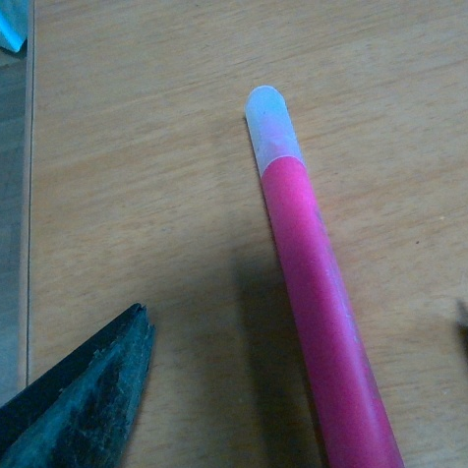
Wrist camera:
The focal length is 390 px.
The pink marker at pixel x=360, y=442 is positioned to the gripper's right.
